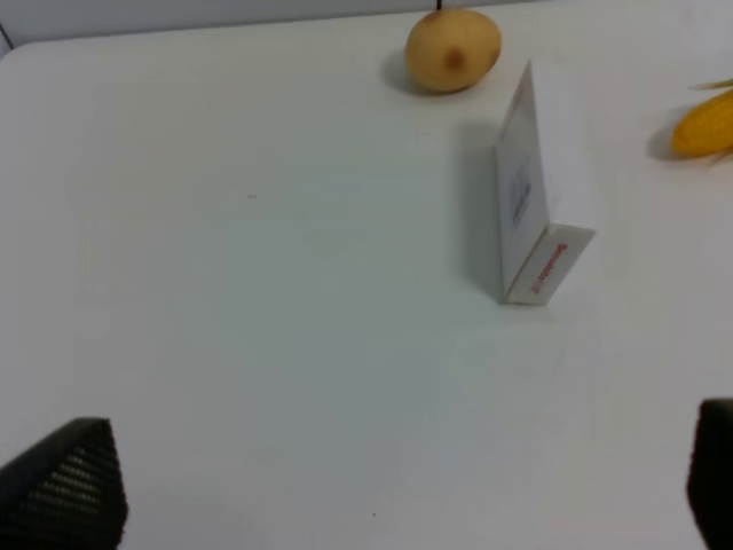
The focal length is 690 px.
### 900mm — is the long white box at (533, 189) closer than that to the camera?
Yep

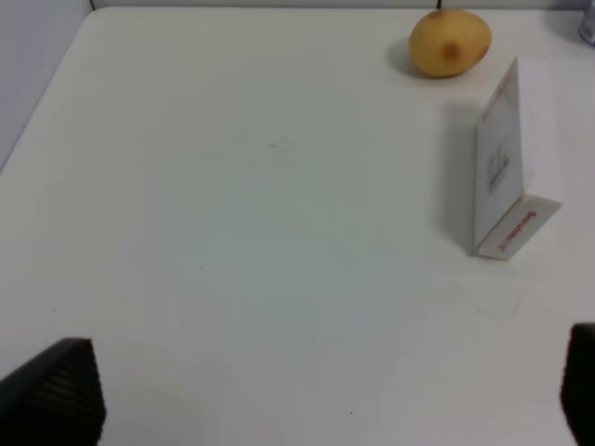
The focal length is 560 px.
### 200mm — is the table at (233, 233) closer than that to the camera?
Nope

